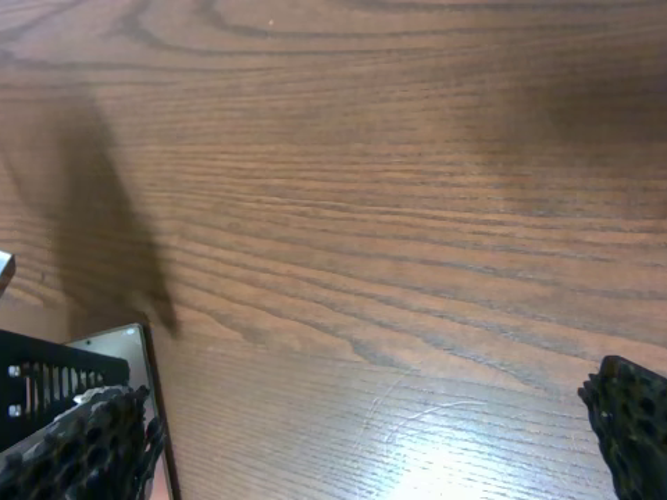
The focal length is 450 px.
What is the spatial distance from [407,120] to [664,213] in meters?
0.143

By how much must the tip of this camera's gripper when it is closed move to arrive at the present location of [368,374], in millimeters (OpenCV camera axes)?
(18, 39, 172)

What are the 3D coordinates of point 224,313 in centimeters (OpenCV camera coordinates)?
(-7.6, 4.4, 31.9)

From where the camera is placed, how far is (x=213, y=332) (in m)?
0.321

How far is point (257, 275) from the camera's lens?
12.18 inches

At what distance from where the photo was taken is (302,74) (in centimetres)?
30.8

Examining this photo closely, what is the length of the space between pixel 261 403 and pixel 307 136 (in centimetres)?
17.9

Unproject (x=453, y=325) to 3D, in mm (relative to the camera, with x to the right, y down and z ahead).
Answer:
(67, 42, 248)

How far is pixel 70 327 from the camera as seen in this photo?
390mm

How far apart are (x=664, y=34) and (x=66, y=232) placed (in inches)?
17.84

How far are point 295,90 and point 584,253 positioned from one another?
0.208 metres

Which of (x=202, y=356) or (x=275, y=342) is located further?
(x=202, y=356)

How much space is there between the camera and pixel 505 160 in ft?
0.798

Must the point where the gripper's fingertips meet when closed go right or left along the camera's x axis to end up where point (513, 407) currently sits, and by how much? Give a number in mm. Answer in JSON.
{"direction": "right", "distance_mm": 90}

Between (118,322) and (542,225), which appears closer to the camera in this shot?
(542,225)

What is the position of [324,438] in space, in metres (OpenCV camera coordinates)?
(-0.005, 0.115, 0.276)

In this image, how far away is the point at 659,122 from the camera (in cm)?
21.2

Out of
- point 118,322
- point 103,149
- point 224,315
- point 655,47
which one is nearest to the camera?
point 655,47

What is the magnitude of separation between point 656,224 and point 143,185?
0.348 m

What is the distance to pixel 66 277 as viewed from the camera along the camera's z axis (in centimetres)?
39.9

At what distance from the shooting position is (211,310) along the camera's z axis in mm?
324

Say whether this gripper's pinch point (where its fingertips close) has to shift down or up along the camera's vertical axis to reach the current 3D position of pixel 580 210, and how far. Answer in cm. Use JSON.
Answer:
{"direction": "up", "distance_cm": 5.5}

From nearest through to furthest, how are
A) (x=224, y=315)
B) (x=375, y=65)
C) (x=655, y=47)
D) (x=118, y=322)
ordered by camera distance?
(x=655, y=47) < (x=375, y=65) < (x=224, y=315) < (x=118, y=322)

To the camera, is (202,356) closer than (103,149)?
Yes

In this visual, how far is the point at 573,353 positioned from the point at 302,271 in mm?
163

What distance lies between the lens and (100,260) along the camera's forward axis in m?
0.381

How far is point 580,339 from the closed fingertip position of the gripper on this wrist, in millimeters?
173
